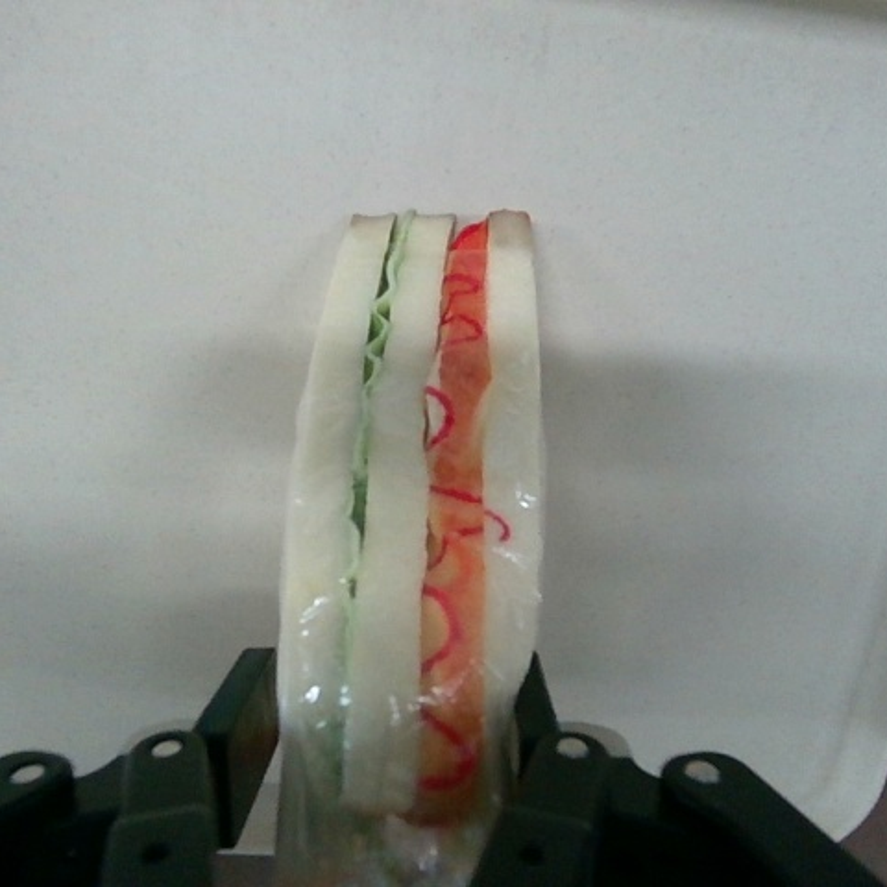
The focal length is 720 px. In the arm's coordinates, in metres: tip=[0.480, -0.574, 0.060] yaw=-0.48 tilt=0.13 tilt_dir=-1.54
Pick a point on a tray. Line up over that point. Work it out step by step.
Tray: at (777, 194)
Spot straight below the gripper: (393, 682)
Gap right in the image: about 0.106 m
Gap up in the image: about 0.108 m
Image right, in the arm's axes = (cos(yaw), sin(yaw)) = (cos(-0.48), sin(-0.48)) = (0.887, -0.462)
Image up, in the arm's axes = (-sin(yaw), cos(yaw)) = (0.462, 0.887)
Move = gap right * image right + gap up * image up = 0.106 * (0.887, -0.462) + 0.108 * (0.462, 0.887) = (0.144, 0.047) m
Goal = tip + move = (0.480, -0.574) + (0.144, 0.047) = (0.624, -0.527) m
Distance to move = sqrt(0.144^2 + 0.047^2) = 0.151 m
Lined up to begin with (within 0.02 m)? 0.151 >= 0.02, so no
